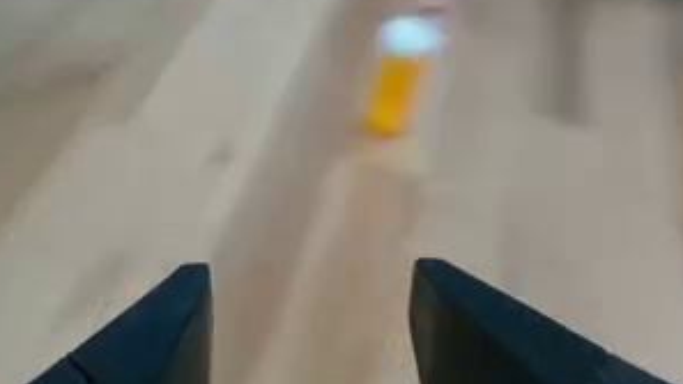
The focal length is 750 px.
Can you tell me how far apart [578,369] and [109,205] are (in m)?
0.295

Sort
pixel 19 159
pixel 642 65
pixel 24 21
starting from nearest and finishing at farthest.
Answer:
pixel 19 159 < pixel 24 21 < pixel 642 65

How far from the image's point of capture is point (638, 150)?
0.453 m

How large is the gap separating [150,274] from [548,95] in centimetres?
27.7

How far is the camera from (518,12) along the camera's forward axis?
1.759 ft

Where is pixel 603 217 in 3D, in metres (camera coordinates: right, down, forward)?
(0.133, 0.013, 0.407)

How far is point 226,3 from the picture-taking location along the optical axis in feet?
1.553

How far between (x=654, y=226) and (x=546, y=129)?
0.260 feet

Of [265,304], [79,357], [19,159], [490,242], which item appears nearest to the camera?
[79,357]

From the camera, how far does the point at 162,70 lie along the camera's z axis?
415 mm

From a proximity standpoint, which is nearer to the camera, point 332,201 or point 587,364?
point 587,364

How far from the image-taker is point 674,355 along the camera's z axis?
0.354 metres

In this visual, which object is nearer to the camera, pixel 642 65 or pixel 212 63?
pixel 212 63

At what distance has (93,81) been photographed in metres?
0.396

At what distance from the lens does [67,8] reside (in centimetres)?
43.6

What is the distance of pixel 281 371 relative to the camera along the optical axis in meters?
0.302

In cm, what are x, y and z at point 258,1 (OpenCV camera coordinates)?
(-5.6, -12.6, 48.3)

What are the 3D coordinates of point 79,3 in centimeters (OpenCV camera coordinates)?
(-16.3, -11.7, 44.2)

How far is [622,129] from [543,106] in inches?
1.84

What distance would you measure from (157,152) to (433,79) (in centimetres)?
18.1

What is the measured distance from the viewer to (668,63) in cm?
52.7

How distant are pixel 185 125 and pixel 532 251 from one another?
0.610 feet

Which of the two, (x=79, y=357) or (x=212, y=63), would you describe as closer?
(x=79, y=357)
